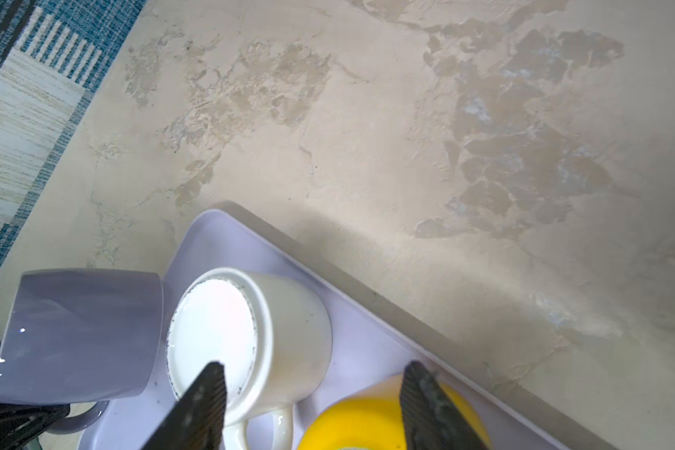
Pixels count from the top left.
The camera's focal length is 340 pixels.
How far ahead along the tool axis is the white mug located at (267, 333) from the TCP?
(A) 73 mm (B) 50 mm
A
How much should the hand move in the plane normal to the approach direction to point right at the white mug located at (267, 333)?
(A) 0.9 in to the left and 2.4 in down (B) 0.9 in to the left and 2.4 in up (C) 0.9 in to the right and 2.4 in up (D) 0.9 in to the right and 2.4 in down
A
